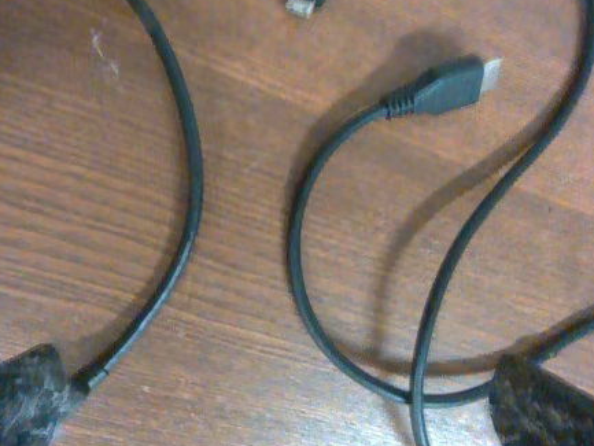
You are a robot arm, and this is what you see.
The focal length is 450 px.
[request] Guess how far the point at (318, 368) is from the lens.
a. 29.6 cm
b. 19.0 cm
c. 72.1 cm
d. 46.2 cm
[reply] b.
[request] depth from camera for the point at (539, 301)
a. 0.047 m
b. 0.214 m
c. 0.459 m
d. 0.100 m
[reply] b.
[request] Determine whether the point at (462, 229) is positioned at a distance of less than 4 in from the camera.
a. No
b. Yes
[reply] a.
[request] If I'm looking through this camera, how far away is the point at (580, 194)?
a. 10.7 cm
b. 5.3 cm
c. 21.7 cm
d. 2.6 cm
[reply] c.
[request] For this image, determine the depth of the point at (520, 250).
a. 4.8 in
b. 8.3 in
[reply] b.
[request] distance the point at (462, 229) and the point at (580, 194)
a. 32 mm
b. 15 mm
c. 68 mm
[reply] c.
